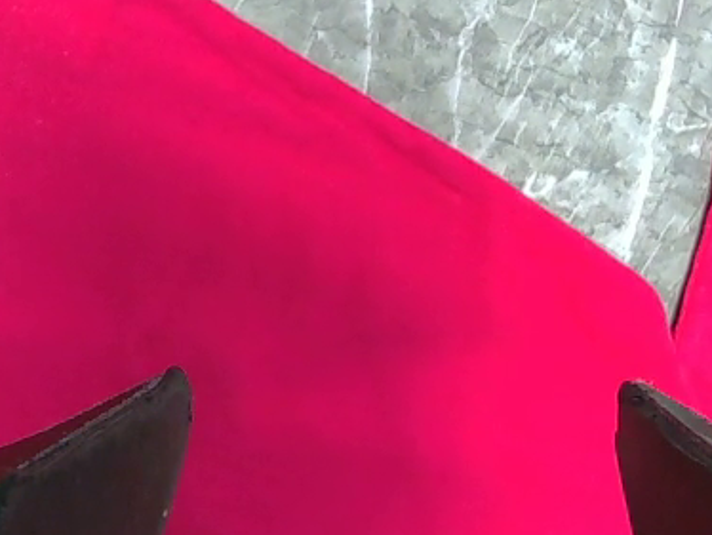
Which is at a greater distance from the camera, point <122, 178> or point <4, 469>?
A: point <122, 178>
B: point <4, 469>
A
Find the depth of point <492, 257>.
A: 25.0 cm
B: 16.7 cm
A
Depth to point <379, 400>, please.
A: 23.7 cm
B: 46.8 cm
A
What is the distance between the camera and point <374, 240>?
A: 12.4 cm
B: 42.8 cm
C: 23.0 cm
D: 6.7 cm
C
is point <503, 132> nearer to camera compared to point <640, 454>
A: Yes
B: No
B
